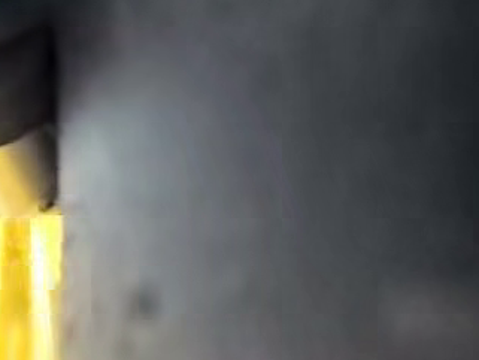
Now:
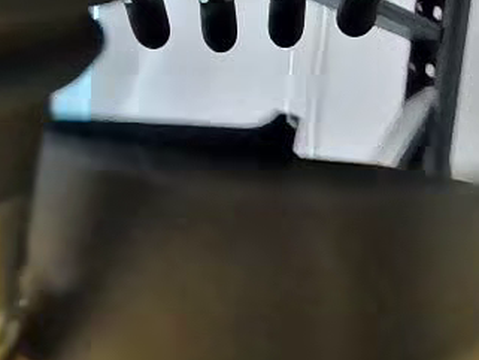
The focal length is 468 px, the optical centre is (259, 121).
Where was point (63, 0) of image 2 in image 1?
on the gripper
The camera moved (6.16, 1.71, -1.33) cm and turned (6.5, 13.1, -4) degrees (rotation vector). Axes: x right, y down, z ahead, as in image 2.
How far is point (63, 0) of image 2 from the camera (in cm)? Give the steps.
Match in image 1: it moves with the camera, so can't triangulate
Estimated depth: about 6.4 cm
